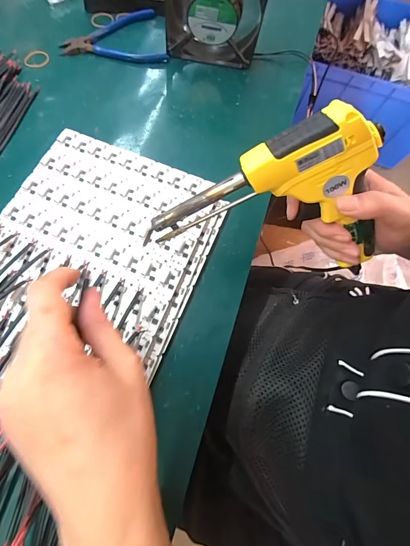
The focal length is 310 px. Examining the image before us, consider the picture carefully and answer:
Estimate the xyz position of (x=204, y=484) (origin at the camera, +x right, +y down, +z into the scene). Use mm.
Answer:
(-5, 223, 357)

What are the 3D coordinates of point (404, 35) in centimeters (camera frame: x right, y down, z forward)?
(79.5, -97.0, 124.4)

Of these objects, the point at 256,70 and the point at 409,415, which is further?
the point at 256,70

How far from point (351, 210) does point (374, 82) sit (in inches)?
44.89

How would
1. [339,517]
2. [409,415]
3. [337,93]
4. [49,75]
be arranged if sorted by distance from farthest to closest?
1. [337,93]
2. [49,75]
3. [339,517]
4. [409,415]

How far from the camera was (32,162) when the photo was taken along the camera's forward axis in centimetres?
33.1

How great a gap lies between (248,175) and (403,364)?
0.15 meters

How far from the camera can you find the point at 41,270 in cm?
27.8

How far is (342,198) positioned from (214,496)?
0.33m

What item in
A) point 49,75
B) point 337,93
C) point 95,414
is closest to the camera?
point 95,414

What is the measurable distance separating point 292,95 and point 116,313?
359mm

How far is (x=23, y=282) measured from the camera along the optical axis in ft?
0.88

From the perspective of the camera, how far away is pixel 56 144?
0.32 metres

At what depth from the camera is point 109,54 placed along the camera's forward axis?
38.9cm

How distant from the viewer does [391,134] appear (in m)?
1.24

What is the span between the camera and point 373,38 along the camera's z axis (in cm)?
129.8

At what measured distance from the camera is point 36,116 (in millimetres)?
351

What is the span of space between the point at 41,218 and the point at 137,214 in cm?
9.8

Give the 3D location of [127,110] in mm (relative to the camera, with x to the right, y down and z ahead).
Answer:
(-102, -210, 365)

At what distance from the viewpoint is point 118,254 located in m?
0.29

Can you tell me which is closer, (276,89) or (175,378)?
(175,378)

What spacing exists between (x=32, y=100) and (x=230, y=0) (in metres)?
0.27
